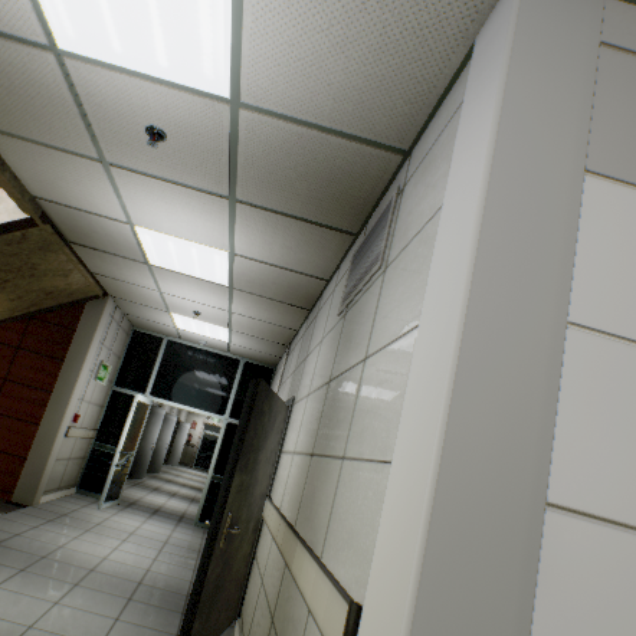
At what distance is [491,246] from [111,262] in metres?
5.16

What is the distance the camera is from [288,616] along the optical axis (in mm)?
2257

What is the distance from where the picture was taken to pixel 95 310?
6890 mm

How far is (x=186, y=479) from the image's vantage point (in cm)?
1591

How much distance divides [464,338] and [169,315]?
264 inches

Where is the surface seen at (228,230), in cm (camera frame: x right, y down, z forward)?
(-80, -75, 400)

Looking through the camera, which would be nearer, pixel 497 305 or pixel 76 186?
pixel 497 305

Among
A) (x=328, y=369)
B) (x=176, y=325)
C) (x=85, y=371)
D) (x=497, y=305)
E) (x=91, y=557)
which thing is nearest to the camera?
(x=497, y=305)

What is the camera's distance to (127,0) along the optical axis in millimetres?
2065

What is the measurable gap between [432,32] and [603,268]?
1.18m

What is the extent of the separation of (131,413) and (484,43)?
24.2ft

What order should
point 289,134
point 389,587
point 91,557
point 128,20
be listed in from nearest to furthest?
point 389,587 < point 128,20 < point 289,134 < point 91,557

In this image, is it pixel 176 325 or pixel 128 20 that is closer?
pixel 128 20

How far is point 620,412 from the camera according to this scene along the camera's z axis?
134 cm

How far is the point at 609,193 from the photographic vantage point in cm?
153

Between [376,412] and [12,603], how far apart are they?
332 cm

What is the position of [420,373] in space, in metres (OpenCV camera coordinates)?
(0.30, 0.17, 1.44)

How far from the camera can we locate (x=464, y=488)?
45.9 inches

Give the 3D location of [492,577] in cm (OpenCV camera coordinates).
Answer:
(41, 62, 112)

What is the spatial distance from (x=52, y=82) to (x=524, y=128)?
103 inches

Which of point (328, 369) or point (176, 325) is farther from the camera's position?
point (176, 325)

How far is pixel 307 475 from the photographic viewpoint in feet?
9.38

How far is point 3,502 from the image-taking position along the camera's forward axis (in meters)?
5.72
